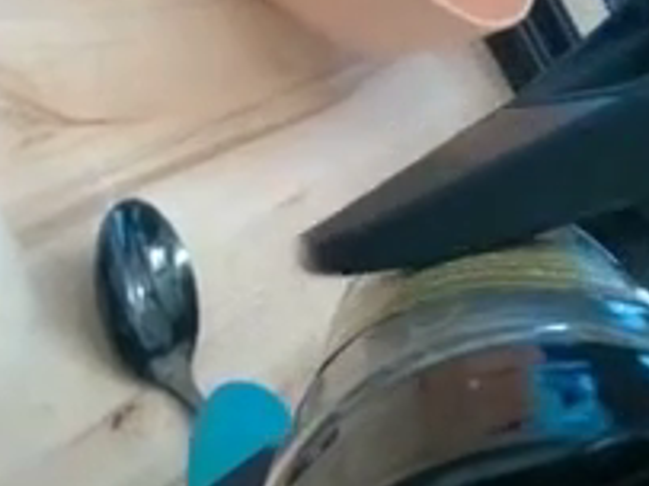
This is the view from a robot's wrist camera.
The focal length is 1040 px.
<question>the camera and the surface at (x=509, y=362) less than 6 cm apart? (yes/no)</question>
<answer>no</answer>
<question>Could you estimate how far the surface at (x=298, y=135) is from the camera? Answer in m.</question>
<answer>0.399 m</answer>
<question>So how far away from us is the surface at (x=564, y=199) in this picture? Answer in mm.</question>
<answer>107 mm</answer>
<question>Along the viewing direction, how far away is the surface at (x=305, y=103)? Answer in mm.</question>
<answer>411 mm</answer>
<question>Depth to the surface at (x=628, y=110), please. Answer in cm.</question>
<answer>10.7 cm</answer>
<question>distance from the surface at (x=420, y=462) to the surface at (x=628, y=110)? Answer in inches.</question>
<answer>2.2 in</answer>
